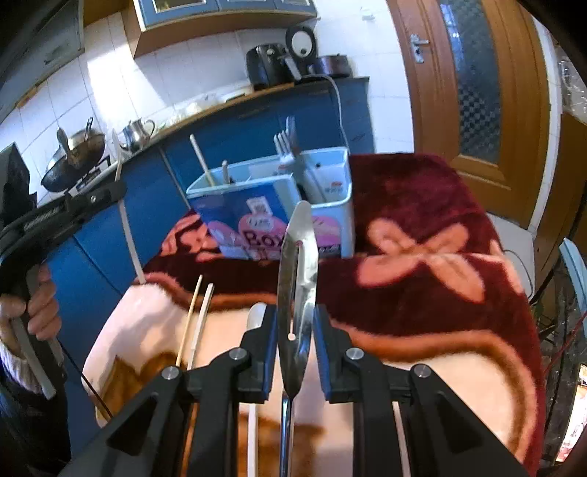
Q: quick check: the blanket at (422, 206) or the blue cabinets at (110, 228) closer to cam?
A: blanket
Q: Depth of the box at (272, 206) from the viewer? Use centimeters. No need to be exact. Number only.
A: 21
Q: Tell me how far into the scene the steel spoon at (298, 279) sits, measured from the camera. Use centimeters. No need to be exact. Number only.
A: 13
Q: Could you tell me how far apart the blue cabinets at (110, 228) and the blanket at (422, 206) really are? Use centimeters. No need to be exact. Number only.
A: 77
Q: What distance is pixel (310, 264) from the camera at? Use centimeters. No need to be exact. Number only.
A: 13
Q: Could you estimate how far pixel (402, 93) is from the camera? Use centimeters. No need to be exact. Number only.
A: 95
